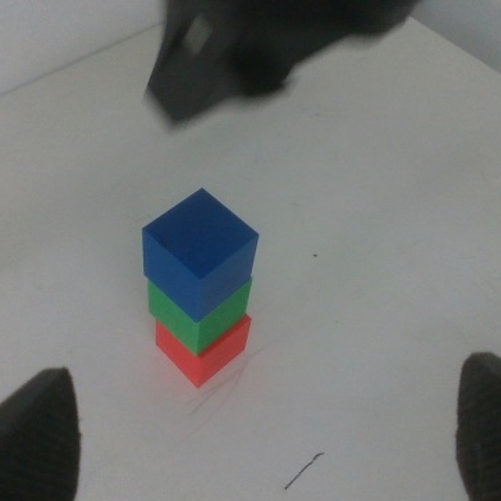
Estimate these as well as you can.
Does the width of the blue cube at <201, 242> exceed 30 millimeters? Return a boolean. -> True
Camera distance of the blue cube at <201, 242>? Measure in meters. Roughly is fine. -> I'd say 0.38 meters.
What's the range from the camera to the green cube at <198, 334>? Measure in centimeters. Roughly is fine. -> 42 centimeters.
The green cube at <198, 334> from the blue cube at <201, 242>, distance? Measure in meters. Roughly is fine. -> approx 0.07 meters
